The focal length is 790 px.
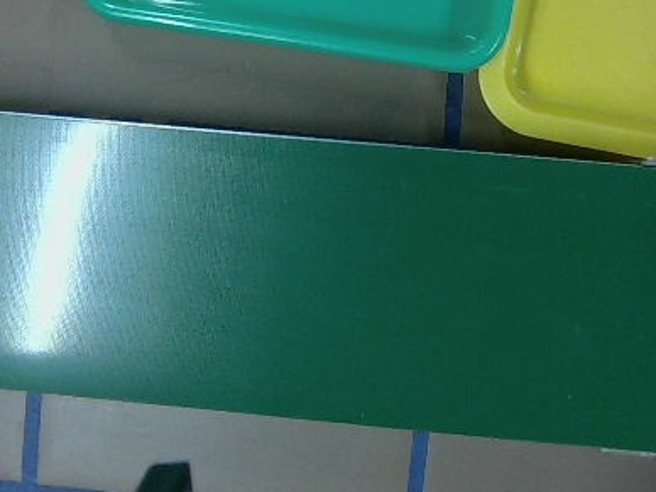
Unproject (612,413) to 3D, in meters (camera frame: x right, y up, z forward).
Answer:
(0.148, -0.087, 0.409)

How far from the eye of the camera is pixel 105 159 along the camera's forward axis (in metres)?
0.421

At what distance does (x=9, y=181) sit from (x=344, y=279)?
18.6 cm

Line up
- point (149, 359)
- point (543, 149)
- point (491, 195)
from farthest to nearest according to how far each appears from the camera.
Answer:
1. point (543, 149)
2. point (149, 359)
3. point (491, 195)

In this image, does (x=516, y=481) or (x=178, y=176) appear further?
(x=516, y=481)

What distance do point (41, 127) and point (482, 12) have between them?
250mm

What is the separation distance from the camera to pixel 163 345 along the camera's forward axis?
0.429 meters

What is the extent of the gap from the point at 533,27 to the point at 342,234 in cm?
17.2

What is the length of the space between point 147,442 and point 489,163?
280 millimetres

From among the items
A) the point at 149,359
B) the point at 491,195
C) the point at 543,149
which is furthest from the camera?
the point at 543,149

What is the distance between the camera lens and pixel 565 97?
456mm

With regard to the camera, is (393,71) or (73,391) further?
(393,71)

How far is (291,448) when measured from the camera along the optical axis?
1.650 ft

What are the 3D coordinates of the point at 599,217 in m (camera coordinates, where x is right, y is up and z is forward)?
(0.140, 0.015, 0.399)

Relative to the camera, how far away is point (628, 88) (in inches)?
17.81

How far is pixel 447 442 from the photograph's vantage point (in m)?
0.492

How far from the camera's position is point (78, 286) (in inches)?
16.94

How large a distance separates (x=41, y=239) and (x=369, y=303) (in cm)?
17.9

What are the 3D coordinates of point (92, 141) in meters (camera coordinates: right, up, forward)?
(-0.125, 0.056, 0.420)

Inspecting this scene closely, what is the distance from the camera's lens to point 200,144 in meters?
0.415

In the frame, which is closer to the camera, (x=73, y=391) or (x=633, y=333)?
(x=633, y=333)

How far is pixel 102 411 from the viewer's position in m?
0.512

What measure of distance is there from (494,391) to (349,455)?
0.412 feet
